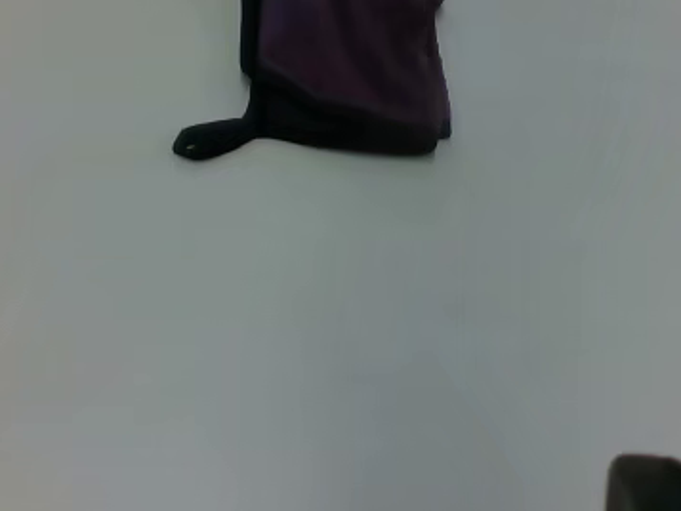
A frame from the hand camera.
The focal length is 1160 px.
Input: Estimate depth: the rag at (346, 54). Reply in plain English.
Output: Close to 58.3 centimetres.
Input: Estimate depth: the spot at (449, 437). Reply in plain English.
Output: Close to 50.4 centimetres.
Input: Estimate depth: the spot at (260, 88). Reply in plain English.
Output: Close to 57.3 centimetres.
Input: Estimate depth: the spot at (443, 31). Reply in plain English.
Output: Close to 62.2 centimetres.
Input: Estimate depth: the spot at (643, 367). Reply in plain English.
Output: Close to 53.0 centimetres.
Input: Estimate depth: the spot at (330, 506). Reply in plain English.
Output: Close to 48.4 centimetres.
